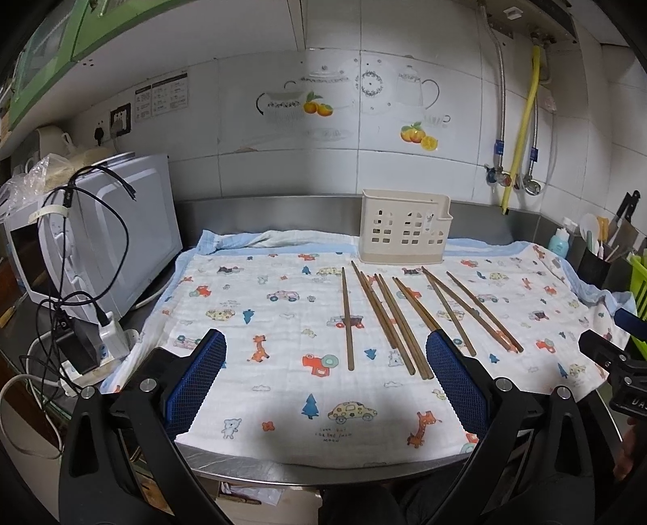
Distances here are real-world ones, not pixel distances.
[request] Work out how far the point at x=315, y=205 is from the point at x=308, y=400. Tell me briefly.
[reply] 16.9 inches
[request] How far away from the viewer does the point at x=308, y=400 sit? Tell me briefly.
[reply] Approximately 9.7 inches.
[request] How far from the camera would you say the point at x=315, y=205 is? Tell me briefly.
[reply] Approximately 22.3 inches.
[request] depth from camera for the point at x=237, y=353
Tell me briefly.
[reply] 11.9 inches.
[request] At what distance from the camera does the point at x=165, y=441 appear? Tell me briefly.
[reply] Estimated at 1.6 inches.
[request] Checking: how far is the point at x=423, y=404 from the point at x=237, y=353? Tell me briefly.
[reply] Around 9.5 inches, point to point.
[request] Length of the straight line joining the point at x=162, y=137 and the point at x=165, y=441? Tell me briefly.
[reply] About 26.9 inches apart.
